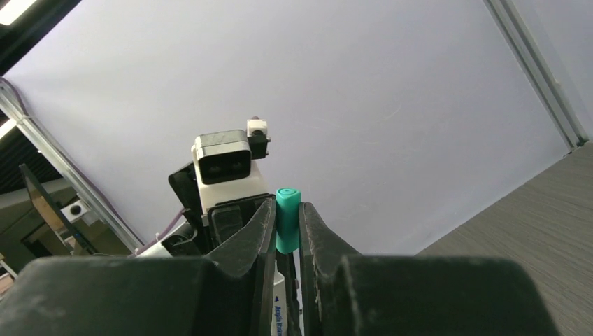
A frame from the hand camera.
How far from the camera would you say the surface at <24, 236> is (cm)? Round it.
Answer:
407 centimeters
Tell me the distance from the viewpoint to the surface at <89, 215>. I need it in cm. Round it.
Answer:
74 centimeters
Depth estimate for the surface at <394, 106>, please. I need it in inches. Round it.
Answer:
28 inches
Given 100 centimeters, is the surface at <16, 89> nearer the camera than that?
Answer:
yep
